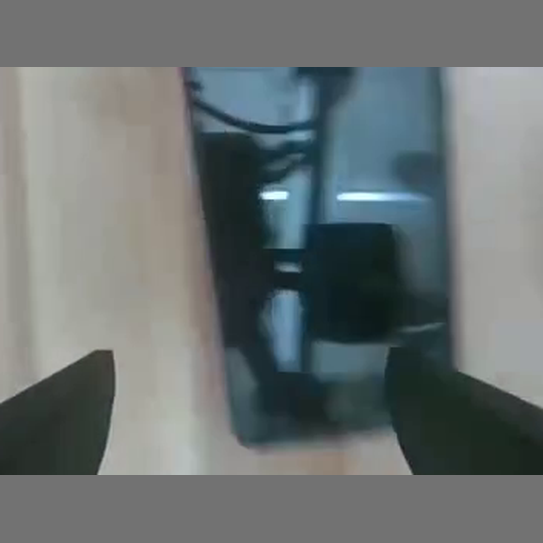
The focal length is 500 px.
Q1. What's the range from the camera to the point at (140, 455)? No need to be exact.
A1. It's roughly 6 inches from the lens.

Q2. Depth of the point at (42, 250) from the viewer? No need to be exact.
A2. About 6 inches.

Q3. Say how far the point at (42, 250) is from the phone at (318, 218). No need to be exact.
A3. Around 3 inches.

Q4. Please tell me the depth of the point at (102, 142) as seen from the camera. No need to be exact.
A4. Estimated at 5 inches.

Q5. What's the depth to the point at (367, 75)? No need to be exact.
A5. I'd say 6 inches.

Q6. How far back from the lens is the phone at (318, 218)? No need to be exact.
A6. 6 inches.

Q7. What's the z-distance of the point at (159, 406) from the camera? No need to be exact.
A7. Its depth is about 6 inches.

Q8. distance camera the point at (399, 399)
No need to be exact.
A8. The camera is 4 inches from the point at (399, 399).

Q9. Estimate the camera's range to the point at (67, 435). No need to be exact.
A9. About 3 inches from the camera.

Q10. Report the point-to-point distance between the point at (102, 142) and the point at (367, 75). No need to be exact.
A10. Close to 3 inches.

